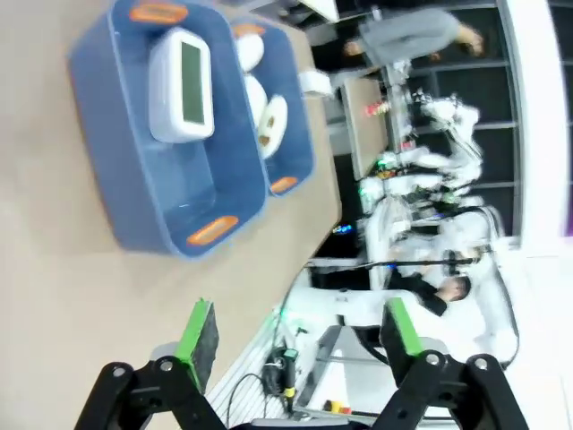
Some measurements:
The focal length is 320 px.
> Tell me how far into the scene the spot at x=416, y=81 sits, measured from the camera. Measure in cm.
That's 372.6 centimeters.
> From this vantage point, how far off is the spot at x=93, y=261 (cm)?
I'd estimate 29.6 centimeters.
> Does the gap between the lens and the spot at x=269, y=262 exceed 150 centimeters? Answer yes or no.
No
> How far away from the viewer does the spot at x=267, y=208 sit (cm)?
62.5 centimeters from the camera.
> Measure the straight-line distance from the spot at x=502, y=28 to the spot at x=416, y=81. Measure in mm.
The distance is about 1418 millimeters.
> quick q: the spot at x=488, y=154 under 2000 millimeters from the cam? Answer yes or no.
No
